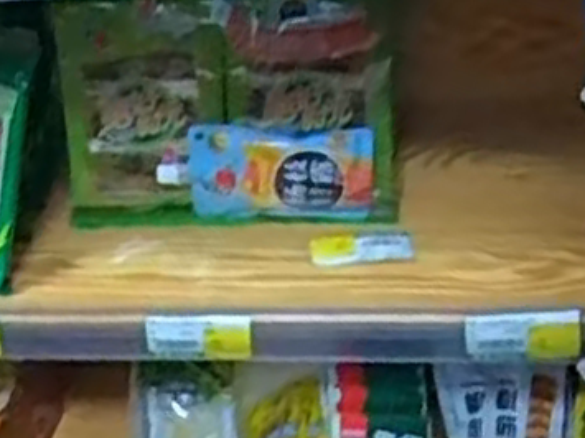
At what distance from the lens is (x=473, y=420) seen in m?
0.972

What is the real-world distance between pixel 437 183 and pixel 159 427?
0.341 metres

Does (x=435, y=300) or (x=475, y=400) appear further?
(x=475, y=400)

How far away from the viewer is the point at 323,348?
82.9 centimetres

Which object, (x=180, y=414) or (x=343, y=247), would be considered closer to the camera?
(x=343, y=247)

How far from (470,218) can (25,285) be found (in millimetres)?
361

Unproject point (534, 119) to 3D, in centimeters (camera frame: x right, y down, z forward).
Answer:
(21.7, -9.0, 101.5)

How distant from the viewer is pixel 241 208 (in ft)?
2.941

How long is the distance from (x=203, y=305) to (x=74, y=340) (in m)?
0.105

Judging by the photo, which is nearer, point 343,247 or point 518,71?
point 343,247

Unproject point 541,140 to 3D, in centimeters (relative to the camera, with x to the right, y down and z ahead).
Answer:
(22.8, -7.2, 103.5)

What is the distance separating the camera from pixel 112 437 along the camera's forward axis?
3.762ft

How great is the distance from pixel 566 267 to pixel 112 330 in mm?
343

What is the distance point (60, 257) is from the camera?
88.7 centimetres

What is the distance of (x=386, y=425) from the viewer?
0.905 m

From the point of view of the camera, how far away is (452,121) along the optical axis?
1.031 m

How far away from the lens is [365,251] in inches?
34.25

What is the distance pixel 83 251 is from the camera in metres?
0.897

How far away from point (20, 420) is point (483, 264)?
47.1cm

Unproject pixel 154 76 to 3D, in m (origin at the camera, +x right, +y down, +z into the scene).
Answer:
(-0.110, -0.114, 0.866)

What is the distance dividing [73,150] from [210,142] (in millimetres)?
118
